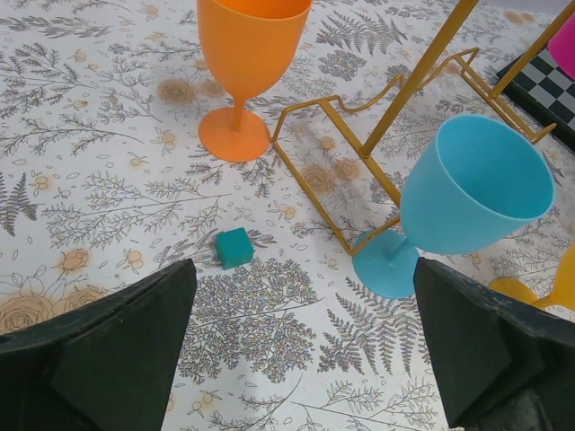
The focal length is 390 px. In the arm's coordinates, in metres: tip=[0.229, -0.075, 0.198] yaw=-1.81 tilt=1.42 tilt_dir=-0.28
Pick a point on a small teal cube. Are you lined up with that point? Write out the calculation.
Small teal cube: pixel (234, 246)
Spot straight below the gripper: (248, 362)
Gap right in the picture ≈ -0.022 m
Gap up in the picture ≈ 0.088 m
Picture right, in the arm's axes = (cos(yaw), sin(yaw)) = (cos(-1.81), sin(-1.81)) = (-0.237, -0.972)
Picture up, in the arm's axes = (-sin(yaw), cos(yaw)) = (0.972, -0.237)
Move = gap right * picture right + gap up * picture up = -0.022 * (-0.237, -0.972) + 0.088 * (0.972, -0.237) = (0.091, 0.001) m
New position = tip + move = (0.229, -0.075) + (0.091, 0.001) = (0.320, -0.074) m
Length of the move = sqrt(0.091^2 + 0.001^2) = 0.091 m
Lined up (within 0.02 m)? 0.091 >= 0.02, so no
